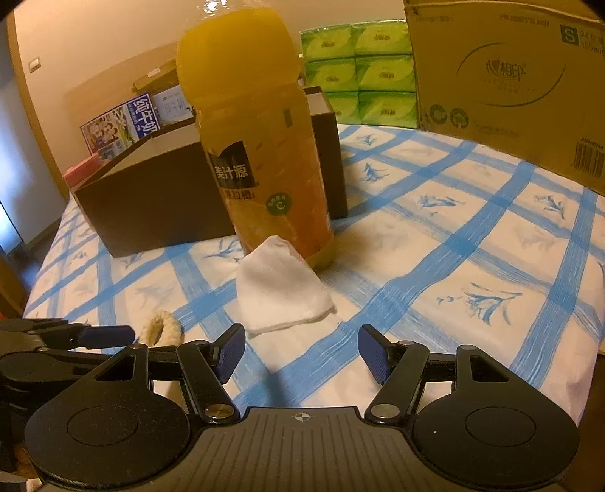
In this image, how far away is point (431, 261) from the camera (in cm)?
23.2

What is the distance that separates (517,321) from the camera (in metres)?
0.158

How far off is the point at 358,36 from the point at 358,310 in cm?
56.8

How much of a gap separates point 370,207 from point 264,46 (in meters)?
0.215

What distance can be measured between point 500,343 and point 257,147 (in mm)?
210

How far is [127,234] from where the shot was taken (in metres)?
0.321

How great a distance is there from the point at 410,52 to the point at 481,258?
0.455 meters

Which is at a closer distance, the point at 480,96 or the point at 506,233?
the point at 506,233

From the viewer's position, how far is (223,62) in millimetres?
138

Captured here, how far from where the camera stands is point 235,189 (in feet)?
0.634

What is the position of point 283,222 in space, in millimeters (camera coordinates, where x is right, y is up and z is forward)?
(-14, 29, 208)

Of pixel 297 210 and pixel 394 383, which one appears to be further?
pixel 297 210

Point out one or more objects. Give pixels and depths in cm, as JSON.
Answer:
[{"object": "bottle", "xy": [257, 151], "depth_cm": 17.2}, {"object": "large cardboard carton", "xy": [511, 80], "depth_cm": 27.8}, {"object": "cloth", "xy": [282, 291], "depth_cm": 22.0}]

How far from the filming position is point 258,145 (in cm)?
17.0

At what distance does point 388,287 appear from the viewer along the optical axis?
220 millimetres

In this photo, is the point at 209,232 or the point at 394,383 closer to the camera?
the point at 394,383

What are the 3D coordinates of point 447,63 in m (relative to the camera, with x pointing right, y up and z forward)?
(0.256, 0.350, 0.358)

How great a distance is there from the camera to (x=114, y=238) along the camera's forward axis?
32.6cm
